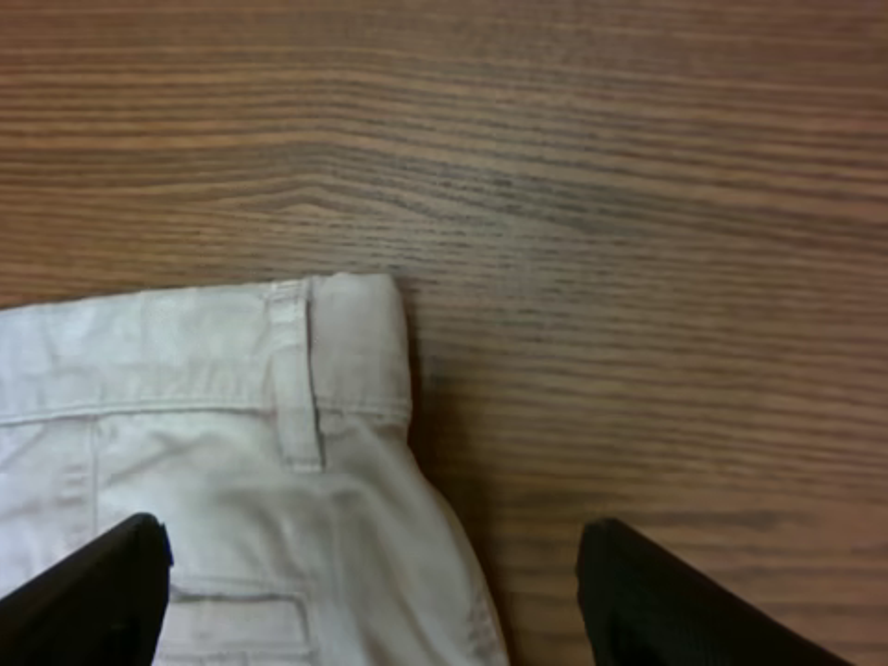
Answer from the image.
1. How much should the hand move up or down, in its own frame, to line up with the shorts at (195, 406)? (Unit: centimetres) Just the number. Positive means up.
-3.2
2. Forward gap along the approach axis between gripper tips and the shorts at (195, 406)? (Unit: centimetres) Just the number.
9.5
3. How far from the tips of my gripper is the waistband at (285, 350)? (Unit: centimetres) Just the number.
9.9
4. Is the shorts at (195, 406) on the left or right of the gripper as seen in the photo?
left
